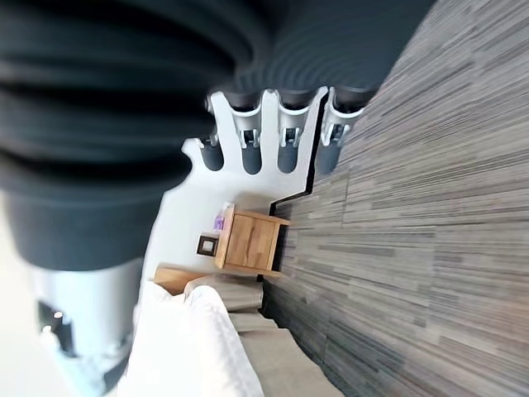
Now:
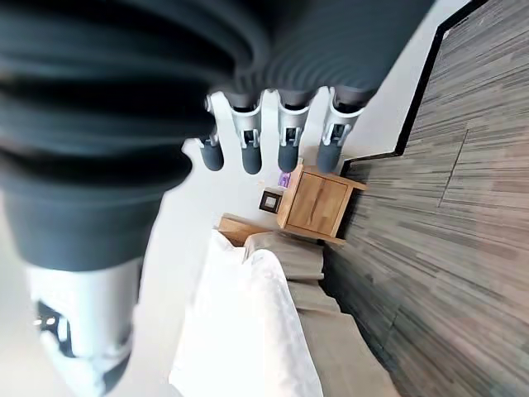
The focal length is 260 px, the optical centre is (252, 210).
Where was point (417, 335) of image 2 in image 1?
[345, 339]
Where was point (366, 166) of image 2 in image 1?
[288, 205]
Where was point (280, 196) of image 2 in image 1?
[217, 239]
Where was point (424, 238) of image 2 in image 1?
[336, 255]
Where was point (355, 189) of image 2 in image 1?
[281, 225]
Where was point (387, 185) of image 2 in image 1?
[305, 218]
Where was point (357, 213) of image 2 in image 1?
[286, 246]
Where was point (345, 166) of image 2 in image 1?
[272, 207]
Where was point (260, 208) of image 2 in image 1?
[198, 252]
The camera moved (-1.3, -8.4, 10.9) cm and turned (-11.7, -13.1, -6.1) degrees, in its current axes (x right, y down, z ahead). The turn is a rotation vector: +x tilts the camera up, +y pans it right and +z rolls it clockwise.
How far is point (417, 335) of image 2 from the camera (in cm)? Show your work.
In image 1: (345, 339)
Lens distortion: small
With the camera's turn undone = (345, 339) rotated by (11.7, 13.1, 6.1) degrees = (395, 300)
Shift in y = 300 - 335 = -35 px
Pixels from centre = 300 - 210 = 90 px
Depth = (focal length * move down - pixels from centre * move ahead) / shift = (260 * (-8.4) - 90 * 10.9) / (-35) = (-2184 - 981) / (-35) = -3165 / (-35) = 90.4 cm
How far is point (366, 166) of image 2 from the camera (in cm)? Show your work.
In image 1: (288, 205)
Lens distortion: small
With the camera's turn undone = (288, 205) rotated by (11.7, 13.1, 6.1) degrees = (357, 156)
Shift in y = 156 - 166 = -10 px
Pixels from centre = 156 - 210 = -54 px
Depth = (focal length * move down - pixels from centre * move ahead) / shift = (260 * (-8.4) - (-54) * 10.9) / (-10) = (-2184 - (-588.6)) / (-10) = -1595.4 / (-10) = 159.5 cm
